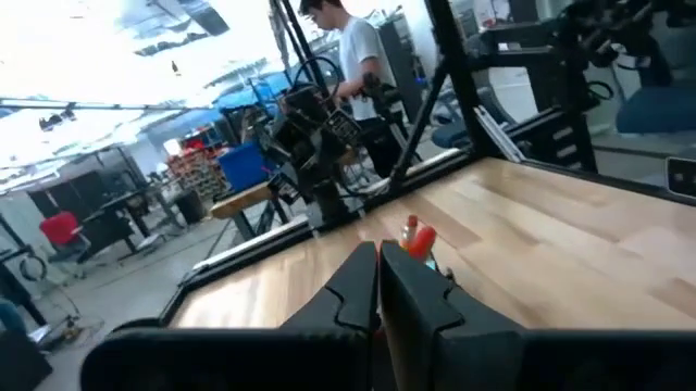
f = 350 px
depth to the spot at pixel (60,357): 305 centimeters
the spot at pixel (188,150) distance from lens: 510 centimeters
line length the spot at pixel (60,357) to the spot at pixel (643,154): 474 centimeters
